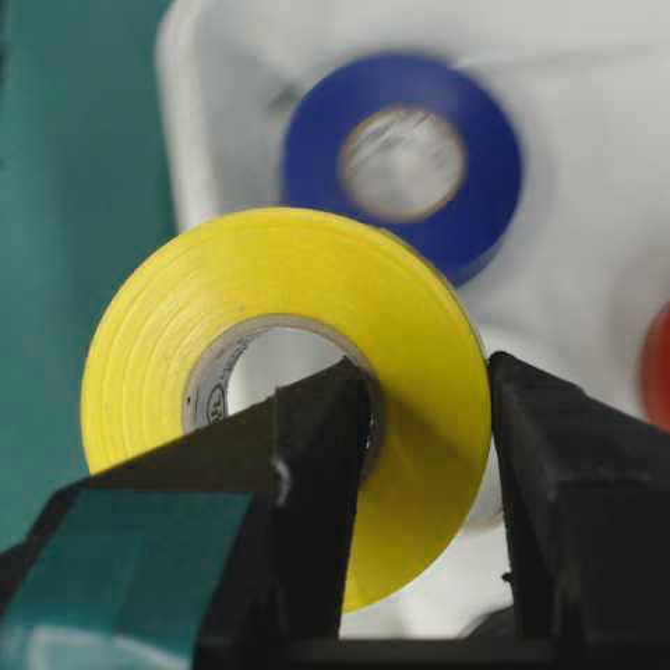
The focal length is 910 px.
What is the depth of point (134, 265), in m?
0.282
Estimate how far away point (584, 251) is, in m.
0.291
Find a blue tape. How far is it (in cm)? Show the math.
Pixel: (457, 237)
Edges: (302, 102), (516, 204)
Span in the image = sqrt((516 - 302)^2 + (204 - 102)^2) = 237 px
True span: about 7.2 cm
Distance = focal length * true span / span in the image = 910 * 7.2 / 237 = 27.6 cm
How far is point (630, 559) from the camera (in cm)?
7.9
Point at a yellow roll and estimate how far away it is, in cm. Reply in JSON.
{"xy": [261, 268], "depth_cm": 13.2}
